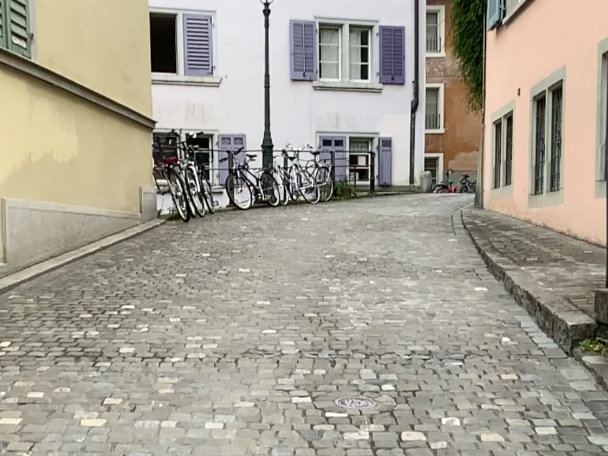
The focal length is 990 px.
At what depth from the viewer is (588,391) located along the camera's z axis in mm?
4706

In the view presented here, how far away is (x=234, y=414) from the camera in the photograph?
4.23 meters

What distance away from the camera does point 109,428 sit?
4019 millimetres

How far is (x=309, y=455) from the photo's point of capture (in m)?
3.73

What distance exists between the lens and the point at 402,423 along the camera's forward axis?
4138 millimetres
